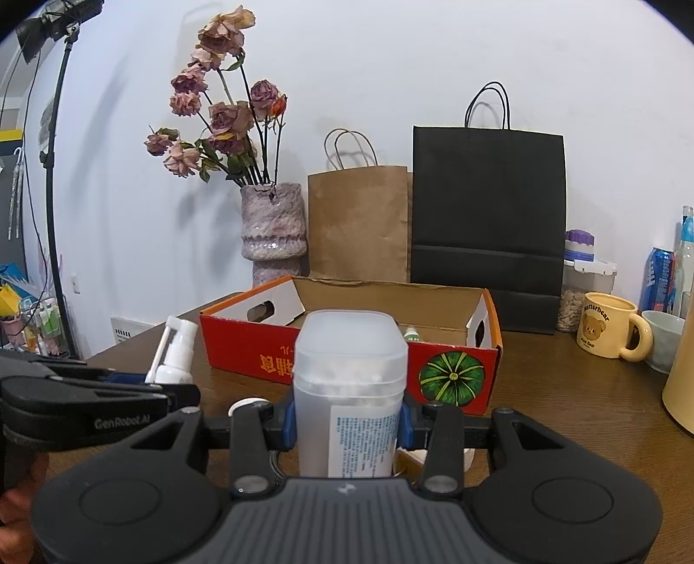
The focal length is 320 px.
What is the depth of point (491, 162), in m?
0.430
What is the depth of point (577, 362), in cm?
35.9
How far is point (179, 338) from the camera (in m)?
0.208
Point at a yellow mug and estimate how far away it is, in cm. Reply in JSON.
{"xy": [612, 326], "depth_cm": 34.8}
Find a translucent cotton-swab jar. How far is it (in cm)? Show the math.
Location: (349, 390)
Edges: (294, 392), (403, 396)
Apparent size = sqrt((403 - 294)^2 + (396 - 392)^2) = 109 px
True size ≈ 3.6 cm
Distance = focal length * true size / apparent size = 320 * 3.6 / 109 = 10.6 cm
